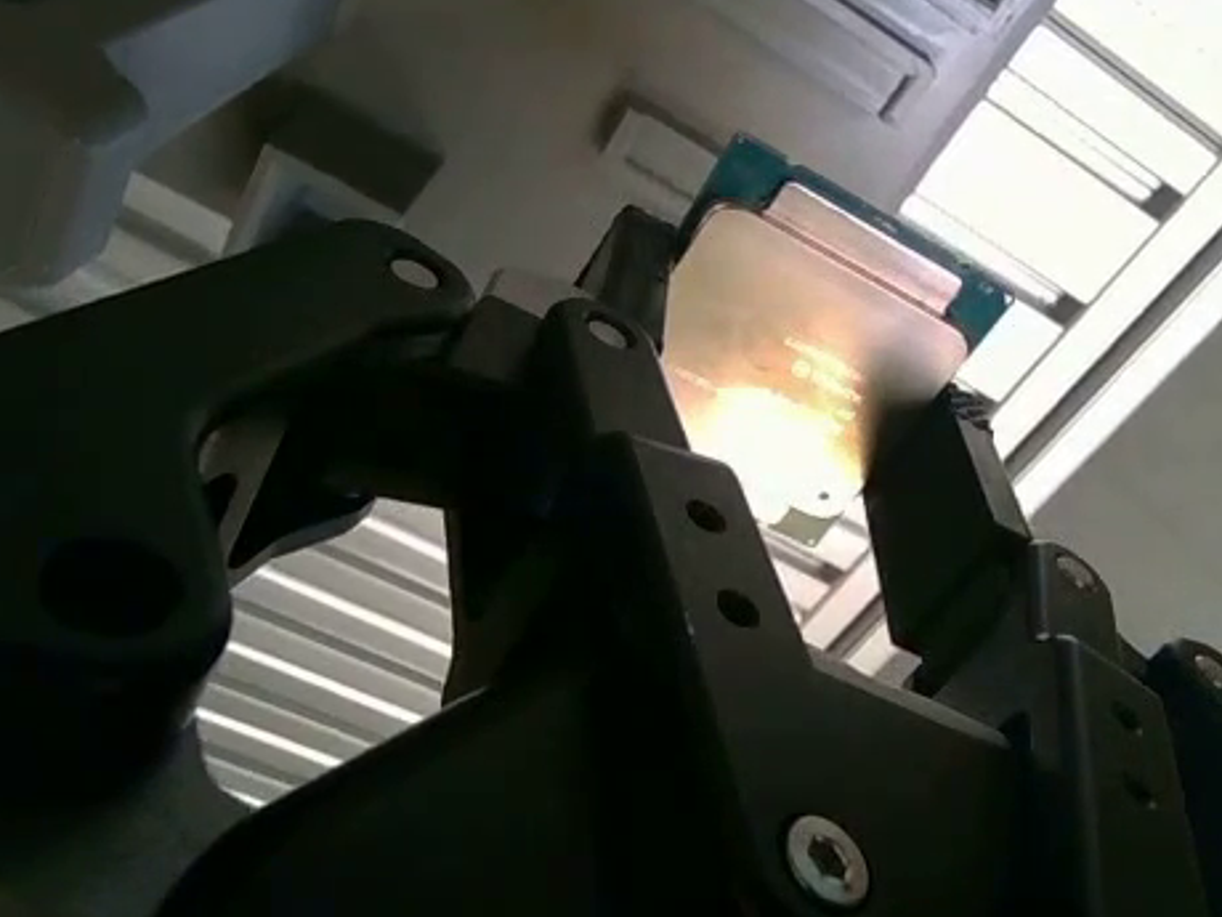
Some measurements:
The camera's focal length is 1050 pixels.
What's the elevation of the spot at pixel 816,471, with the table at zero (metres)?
approx. 0.146 meters
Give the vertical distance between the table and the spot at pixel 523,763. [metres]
approx. 0.219 meters
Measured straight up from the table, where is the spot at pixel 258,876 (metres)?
approx. 0.231 meters
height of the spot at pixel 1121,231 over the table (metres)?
approx. 0.000 meters
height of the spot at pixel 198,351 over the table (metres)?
approx. 0.192 meters
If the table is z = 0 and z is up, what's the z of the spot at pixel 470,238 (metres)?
approx. 0.000 meters
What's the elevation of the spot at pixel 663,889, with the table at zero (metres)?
approx. 0.227 meters
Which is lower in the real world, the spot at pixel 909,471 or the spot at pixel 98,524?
the spot at pixel 909,471
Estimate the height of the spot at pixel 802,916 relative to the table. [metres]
approx. 0.232 meters
